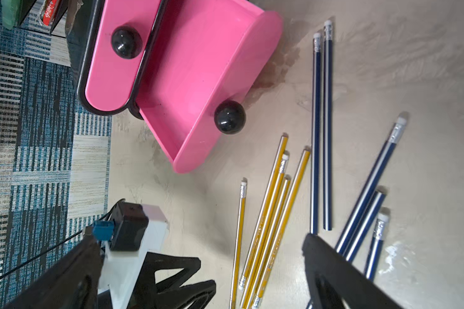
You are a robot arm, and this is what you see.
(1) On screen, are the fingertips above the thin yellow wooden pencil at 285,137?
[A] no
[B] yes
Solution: A
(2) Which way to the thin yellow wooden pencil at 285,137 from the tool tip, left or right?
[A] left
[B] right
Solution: B
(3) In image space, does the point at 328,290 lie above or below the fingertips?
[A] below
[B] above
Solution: A
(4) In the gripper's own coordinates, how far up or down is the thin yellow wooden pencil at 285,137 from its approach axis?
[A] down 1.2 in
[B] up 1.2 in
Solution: A
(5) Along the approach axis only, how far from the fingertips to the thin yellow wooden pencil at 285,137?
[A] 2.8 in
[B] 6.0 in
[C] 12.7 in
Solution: B
